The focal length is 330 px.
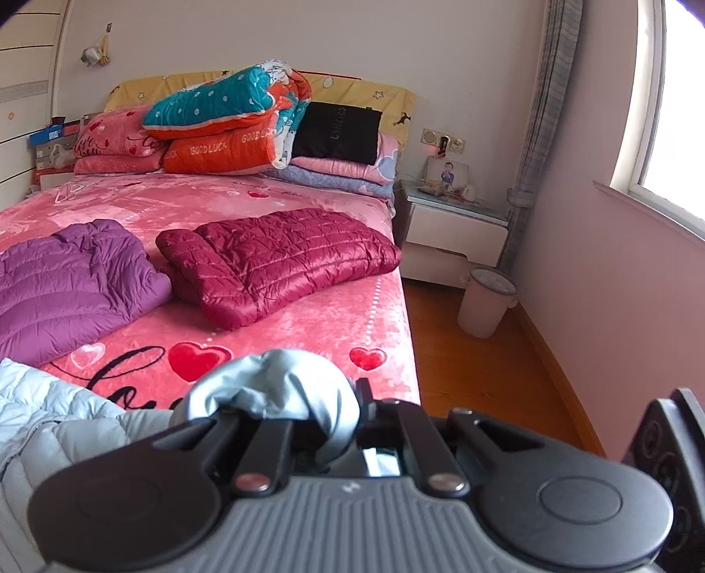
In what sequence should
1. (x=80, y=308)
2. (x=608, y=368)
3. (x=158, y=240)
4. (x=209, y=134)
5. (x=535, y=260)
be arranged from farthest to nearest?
(x=535, y=260) → (x=209, y=134) → (x=608, y=368) → (x=158, y=240) → (x=80, y=308)

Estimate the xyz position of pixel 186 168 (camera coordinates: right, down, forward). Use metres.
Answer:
(-0.689, -0.601, 1.180)

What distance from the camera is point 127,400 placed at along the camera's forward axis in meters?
0.326

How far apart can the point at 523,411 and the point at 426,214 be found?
91.6 centimetres

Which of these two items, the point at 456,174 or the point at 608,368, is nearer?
the point at 608,368

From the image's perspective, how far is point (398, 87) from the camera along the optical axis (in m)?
1.355

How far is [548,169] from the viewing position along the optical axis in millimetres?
1297

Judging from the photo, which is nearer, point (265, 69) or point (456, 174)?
point (265, 69)

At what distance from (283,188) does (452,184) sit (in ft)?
2.997

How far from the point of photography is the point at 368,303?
24.17 inches

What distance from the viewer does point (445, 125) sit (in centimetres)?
146.3

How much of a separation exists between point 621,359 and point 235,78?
66.23 inches

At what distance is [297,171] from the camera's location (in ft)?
4.206

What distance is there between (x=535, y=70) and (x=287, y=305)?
5.938ft

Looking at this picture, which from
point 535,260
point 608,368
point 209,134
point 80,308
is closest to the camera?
point 80,308

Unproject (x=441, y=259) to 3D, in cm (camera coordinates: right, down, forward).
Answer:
(44.3, -24.0, 152.6)

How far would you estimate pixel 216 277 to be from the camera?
1.532 ft

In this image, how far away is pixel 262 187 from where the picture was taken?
1.171 meters

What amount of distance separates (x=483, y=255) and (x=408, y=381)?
1.217 meters

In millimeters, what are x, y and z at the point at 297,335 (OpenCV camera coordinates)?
(-79, 38, 498)

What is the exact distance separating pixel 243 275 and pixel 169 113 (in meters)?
1.077

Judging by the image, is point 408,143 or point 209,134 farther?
point 408,143

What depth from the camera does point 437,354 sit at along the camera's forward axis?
125.5 cm
